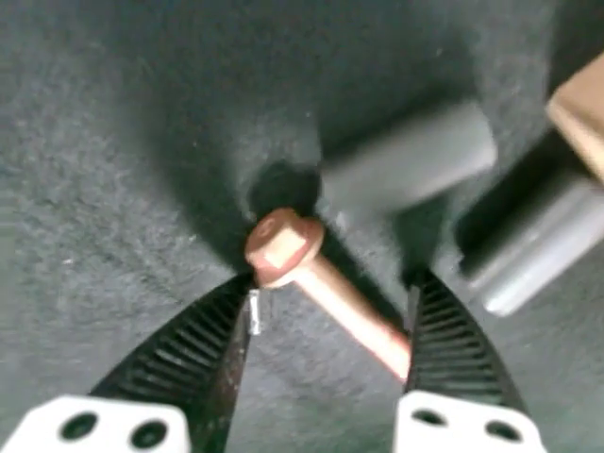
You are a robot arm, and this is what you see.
[request] So how far away from us is pixel (494, 420) in this picture?
[reply] It's roughly 72 millimeters from the lens.
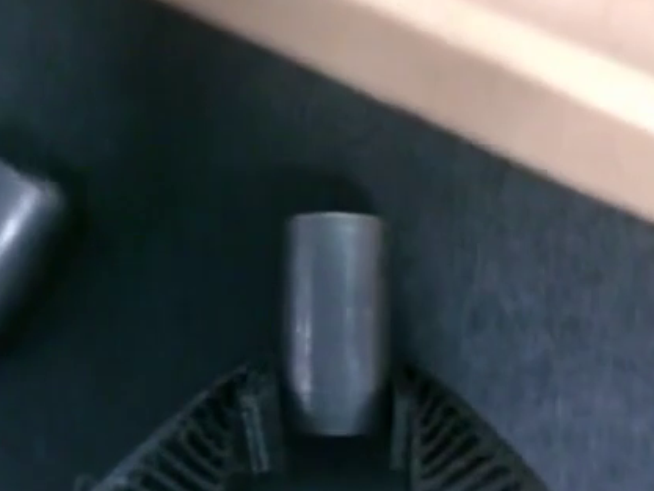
[request] So how far away from us is the dark grey sleeve located at (334, 317) in this picture?
[reply] It's roughly 120 millimeters from the lens.
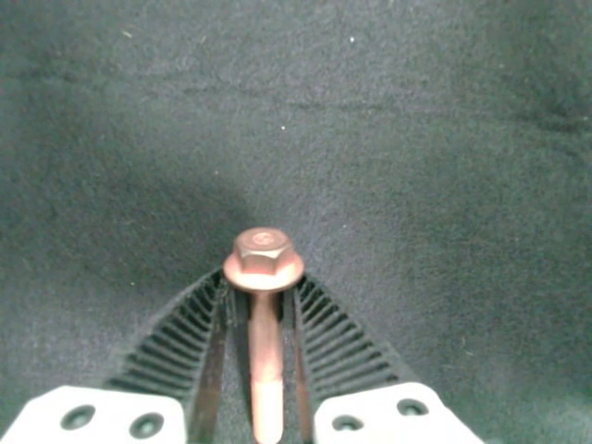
[request] So how far away from us is pixel (571, 297) in this picture?
[reply] It's roughly 137 millimeters from the lens.
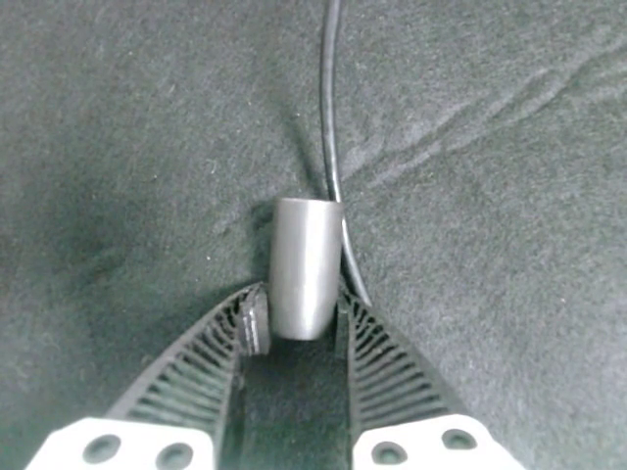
[request] So how far away from us is the grey sleeve located at (306, 266) in this picture?
[reply] It's roughly 109 millimeters from the lens.
